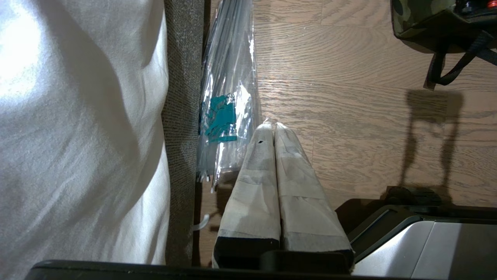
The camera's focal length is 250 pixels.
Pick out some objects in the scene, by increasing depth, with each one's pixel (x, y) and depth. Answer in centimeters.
1. white blanket: [84, 174], 15.8 cm
2. camouflage bag: [435, 25], 50.8 cm
3. clear plastic bag: [230, 115], 51.0 cm

